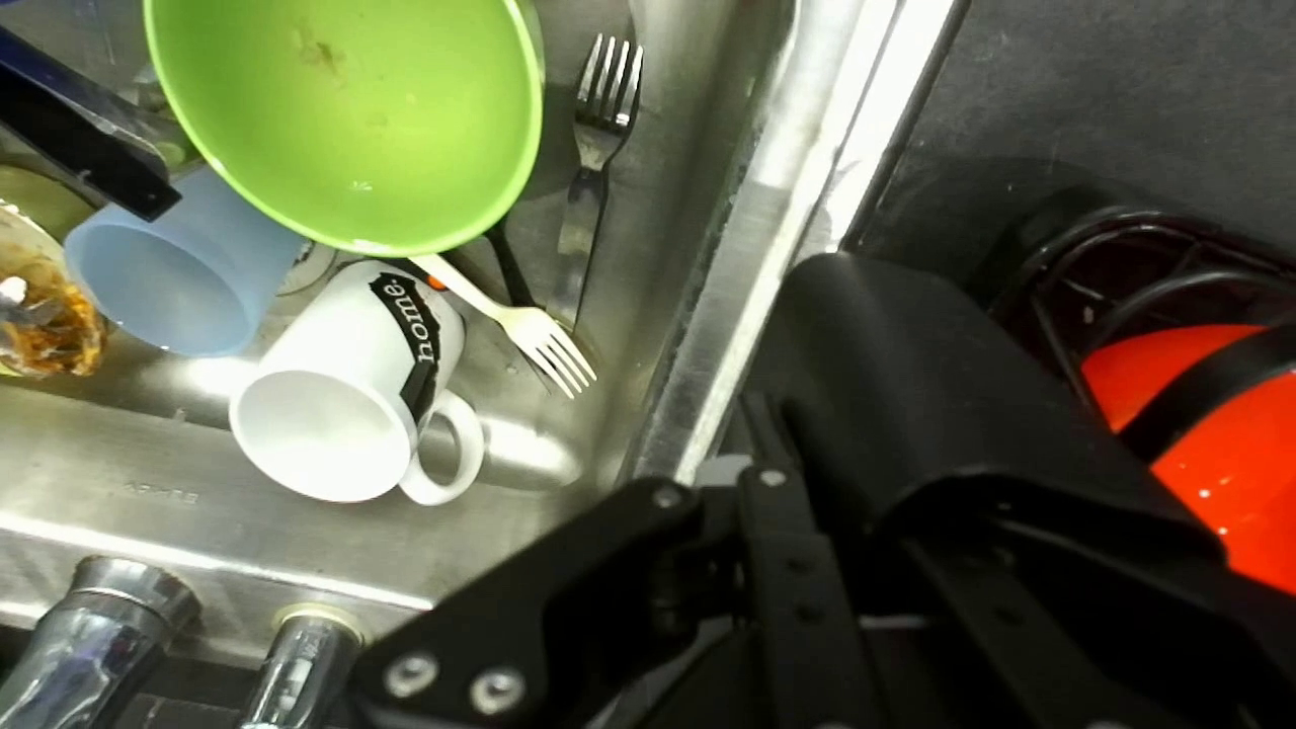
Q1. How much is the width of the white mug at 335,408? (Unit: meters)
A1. 0.129 meters or so.

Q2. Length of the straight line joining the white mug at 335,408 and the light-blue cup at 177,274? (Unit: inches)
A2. Somewhere around 4.4 inches.

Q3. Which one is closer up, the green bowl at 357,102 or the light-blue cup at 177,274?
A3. It looks like the green bowl is nearer.

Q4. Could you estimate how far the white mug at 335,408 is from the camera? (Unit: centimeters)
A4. 36.5 centimeters, roughly.

